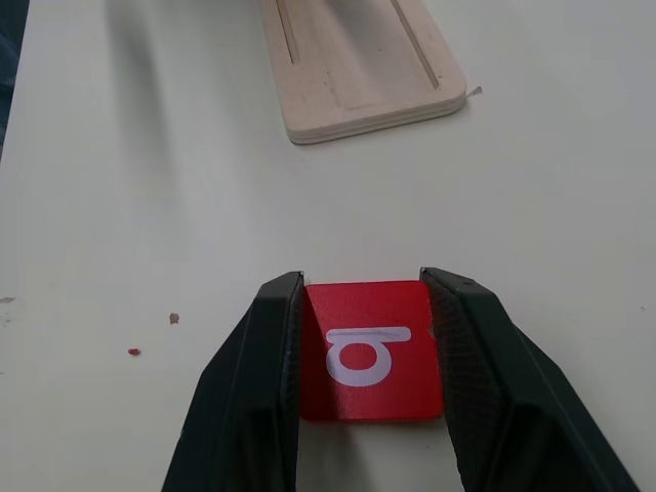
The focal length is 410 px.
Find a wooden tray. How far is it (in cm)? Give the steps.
Position in the image: (363, 66)
Opposite edges: (274, 74), (443, 39)
Span in pixels = sqrt((443 - 274)**2 + (74 - 39)**2) = 173 px
Actual span ~ 6.4 cm
Distance from the camera = focal length * actual span / span in pixels = 410 * 6.4 / 173 = 15.2 cm
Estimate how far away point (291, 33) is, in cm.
15.2
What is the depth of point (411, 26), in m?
0.151
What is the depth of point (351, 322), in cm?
9.3
